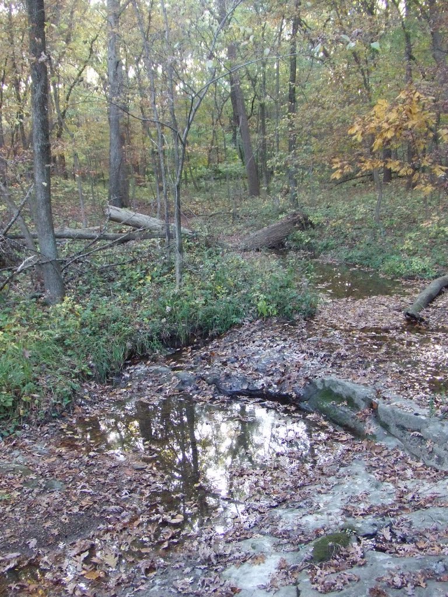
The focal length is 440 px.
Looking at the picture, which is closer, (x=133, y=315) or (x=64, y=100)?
(x=133, y=315)

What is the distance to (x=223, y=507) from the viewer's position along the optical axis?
14.4 ft

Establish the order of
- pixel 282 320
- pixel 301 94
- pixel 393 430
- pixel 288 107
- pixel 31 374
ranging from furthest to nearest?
pixel 301 94 > pixel 288 107 > pixel 282 320 > pixel 31 374 > pixel 393 430

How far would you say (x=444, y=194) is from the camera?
15.4 metres

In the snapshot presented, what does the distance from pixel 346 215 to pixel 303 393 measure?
1196 cm

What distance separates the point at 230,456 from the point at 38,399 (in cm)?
287

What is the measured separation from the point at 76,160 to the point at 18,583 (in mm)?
15016

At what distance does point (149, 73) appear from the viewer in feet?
36.5

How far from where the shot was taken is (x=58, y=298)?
28.1 feet

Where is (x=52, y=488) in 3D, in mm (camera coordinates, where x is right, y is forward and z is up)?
(-1838, 4684, -2045)

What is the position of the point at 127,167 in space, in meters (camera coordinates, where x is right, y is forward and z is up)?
(-5.86, 26.47, 7.94)

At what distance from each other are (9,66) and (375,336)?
40.3 feet

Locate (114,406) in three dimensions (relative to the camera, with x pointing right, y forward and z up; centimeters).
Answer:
(-164, 655, -162)

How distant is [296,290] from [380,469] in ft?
17.8

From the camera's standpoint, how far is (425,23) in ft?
42.2

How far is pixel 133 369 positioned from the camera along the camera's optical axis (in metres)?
7.66

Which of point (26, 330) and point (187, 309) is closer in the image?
point (26, 330)

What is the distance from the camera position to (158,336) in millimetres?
8414

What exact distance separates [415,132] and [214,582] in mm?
6843

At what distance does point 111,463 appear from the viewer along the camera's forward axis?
5156 mm

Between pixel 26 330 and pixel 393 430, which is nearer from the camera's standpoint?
pixel 393 430

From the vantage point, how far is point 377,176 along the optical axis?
589 inches

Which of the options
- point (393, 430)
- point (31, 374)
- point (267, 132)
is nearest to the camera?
point (393, 430)
